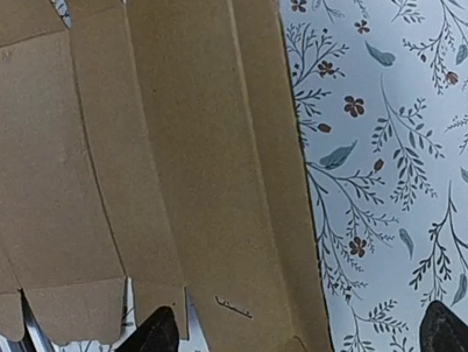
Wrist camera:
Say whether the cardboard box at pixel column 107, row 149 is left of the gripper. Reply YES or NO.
YES
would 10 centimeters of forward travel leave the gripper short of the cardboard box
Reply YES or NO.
YES
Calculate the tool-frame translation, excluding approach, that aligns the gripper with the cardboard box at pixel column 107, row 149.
11.6 centimeters left; 2.4 centimeters down
